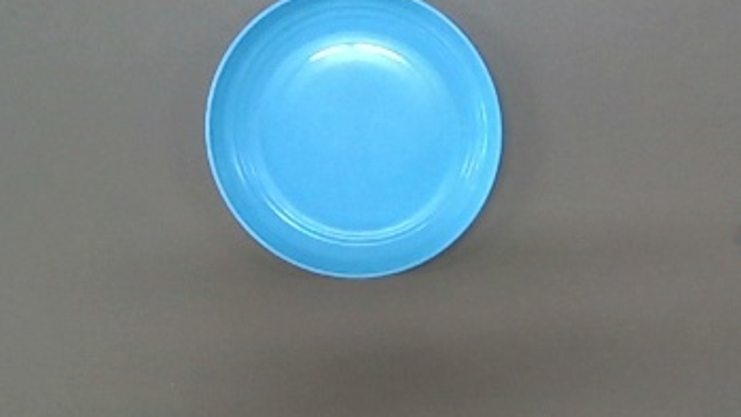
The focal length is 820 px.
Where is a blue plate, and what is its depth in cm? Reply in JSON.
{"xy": [352, 123], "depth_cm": 56.7}
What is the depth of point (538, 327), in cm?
60.2
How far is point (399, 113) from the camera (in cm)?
56.7
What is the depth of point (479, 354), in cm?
60.5
